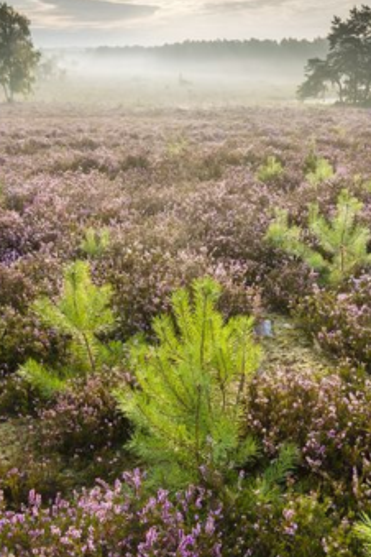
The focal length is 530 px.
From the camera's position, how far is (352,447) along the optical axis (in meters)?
3.91

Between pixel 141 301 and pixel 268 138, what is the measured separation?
665 inches

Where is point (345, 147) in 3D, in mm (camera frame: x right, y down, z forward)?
(5964, -4895, 20088)

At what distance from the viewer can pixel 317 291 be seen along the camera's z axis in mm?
6821

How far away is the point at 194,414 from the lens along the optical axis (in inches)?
123

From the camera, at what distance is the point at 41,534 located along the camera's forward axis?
3.11 meters

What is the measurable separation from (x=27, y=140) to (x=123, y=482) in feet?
64.7

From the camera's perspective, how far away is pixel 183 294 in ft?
10.2

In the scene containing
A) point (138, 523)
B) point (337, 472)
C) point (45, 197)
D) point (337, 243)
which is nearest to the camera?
point (138, 523)

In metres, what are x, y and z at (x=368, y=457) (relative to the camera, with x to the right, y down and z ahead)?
(1.35, 1.32, 3.91)

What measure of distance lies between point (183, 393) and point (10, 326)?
3.41 metres

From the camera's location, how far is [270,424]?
13.7 ft

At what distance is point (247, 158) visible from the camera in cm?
1696

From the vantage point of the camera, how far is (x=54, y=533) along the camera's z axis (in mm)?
3054

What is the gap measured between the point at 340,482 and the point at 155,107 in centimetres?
5781

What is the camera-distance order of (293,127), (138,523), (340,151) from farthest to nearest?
(293,127)
(340,151)
(138,523)

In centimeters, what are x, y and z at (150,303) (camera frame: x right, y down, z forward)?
(-43, 30, 637)

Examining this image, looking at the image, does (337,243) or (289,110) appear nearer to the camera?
(337,243)

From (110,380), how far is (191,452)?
1.55m

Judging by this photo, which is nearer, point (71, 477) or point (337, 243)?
point (71, 477)

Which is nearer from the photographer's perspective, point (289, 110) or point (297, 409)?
point (297, 409)

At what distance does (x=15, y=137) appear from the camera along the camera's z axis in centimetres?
2341

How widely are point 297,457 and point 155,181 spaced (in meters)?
11.1
